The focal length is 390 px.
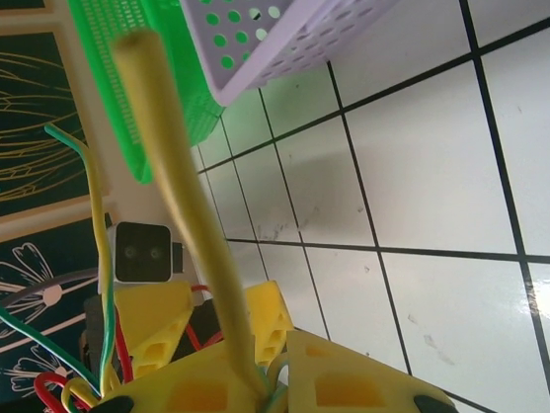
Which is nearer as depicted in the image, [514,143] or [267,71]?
[514,143]

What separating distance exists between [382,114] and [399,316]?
5.63 inches

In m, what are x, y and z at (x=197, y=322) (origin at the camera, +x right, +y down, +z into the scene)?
(-0.052, 0.078, 0.258)

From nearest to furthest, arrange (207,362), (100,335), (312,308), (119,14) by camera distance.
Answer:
(207,362)
(100,335)
(312,308)
(119,14)

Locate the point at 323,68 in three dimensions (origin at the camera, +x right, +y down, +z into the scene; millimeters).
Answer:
(34, -96, 274)

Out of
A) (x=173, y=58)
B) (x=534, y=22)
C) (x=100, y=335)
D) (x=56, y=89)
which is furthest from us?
(x=56, y=89)

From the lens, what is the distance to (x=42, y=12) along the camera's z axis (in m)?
0.70

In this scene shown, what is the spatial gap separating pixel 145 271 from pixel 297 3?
0.630 feet

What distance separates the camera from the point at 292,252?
1.276 ft

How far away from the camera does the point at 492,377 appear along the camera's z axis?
22.7 centimetres

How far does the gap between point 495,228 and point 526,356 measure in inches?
2.73

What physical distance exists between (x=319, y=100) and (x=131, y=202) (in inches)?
22.50

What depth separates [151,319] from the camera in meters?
0.17

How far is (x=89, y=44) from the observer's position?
49.6 cm

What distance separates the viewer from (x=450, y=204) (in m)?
0.22

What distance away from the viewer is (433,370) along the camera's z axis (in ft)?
0.87

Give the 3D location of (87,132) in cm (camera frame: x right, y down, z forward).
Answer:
(-35.7, -14.0, 72.9)

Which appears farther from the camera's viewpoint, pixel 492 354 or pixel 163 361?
pixel 492 354

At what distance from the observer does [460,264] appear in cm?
22.4

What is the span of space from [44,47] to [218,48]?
0.63m

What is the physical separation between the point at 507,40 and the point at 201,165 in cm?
42.0

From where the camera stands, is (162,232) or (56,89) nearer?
(162,232)

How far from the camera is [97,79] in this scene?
1.609ft
